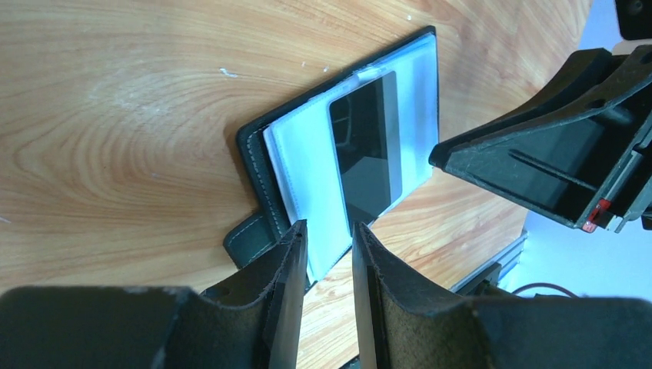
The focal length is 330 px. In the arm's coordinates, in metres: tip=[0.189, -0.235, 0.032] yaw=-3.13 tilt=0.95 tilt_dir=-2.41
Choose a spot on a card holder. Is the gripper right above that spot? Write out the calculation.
Card holder: at (254, 234)
Spot straight below the gripper: (301, 215)
Error right in the image ≈ -0.022 m
Error up in the image ≈ -0.005 m
Image right, in the arm's axes = (cos(yaw), sin(yaw)) = (cos(-3.13), sin(-3.13)) = (-1.000, -0.012)
Image up, in the arm's axes = (-sin(yaw), cos(yaw)) = (0.012, -1.000)
Move = error right * image right + error up * image up = -0.022 * (-1.000, -0.012) + (-0.005) * (0.012, -1.000) = (0.022, 0.005) m
New position = tip + move = (0.189, -0.235) + (0.022, 0.005) = (0.211, -0.230) m
Length of the move = sqrt(0.022^2 + 0.005^2) = 0.023 m
Lined up (within 0.02 m)? 0.023 >= 0.02, so no
